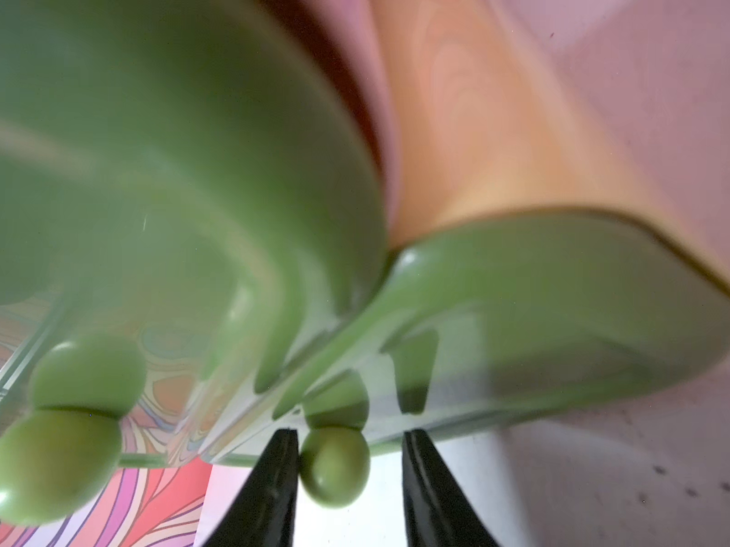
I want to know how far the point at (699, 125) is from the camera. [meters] 0.068
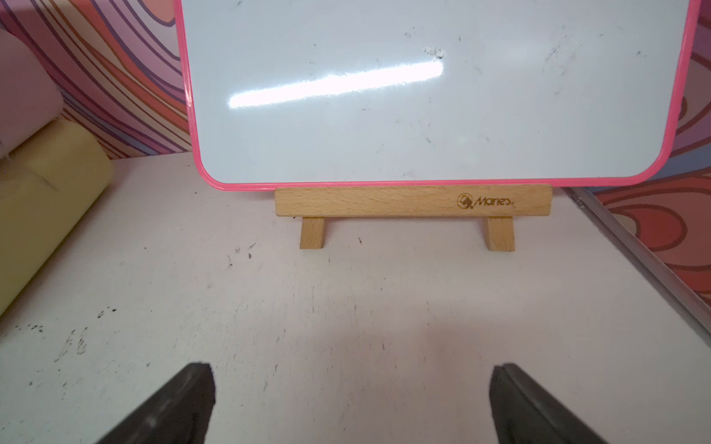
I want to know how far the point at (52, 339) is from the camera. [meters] 0.205
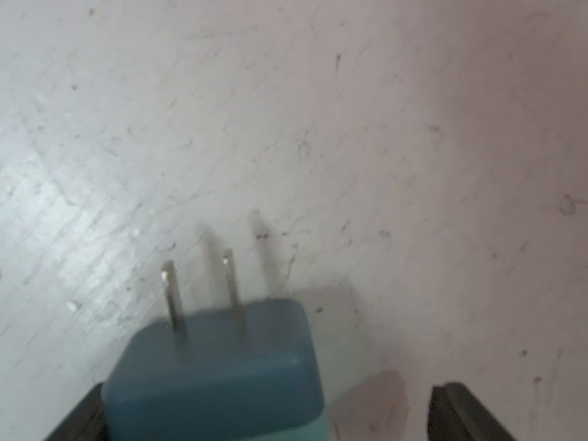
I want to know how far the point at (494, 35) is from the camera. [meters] 0.098
